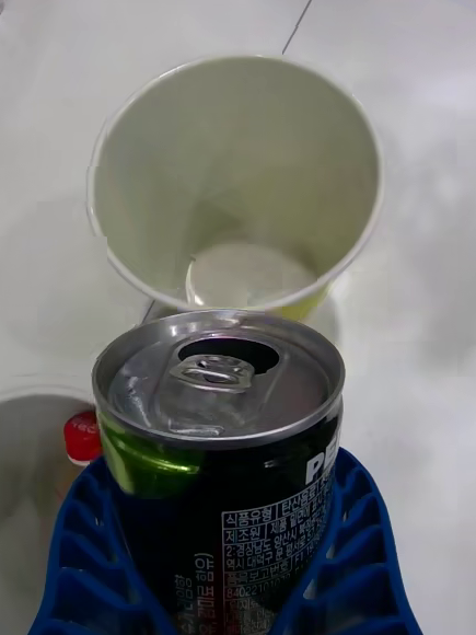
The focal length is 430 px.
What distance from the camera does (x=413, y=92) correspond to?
0.56 meters

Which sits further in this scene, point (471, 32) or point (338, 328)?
point (471, 32)

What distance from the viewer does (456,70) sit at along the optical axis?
1.833 feet

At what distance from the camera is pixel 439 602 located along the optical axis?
413 millimetres

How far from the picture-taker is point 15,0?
2.179ft

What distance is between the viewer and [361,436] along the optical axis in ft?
1.50

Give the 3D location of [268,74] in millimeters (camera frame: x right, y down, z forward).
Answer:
(24, -187, 326)

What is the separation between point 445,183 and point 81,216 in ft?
1.51

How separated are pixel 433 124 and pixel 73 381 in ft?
1.79

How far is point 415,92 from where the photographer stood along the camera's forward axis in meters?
0.56

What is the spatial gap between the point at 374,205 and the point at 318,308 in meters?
0.23

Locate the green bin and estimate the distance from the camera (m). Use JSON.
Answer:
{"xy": [235, 186], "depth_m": 0.454}

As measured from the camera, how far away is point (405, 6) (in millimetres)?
593

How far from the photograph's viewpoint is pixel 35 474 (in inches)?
14.58

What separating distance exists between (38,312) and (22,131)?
0.906 ft

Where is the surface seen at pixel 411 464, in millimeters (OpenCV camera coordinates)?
(178, 151, 445)

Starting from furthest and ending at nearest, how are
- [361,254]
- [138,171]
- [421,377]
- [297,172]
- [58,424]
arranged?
[361,254] → [421,377] → [297,172] → [138,171] → [58,424]

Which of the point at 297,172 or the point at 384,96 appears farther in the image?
the point at 384,96

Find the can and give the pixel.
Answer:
(224, 438)
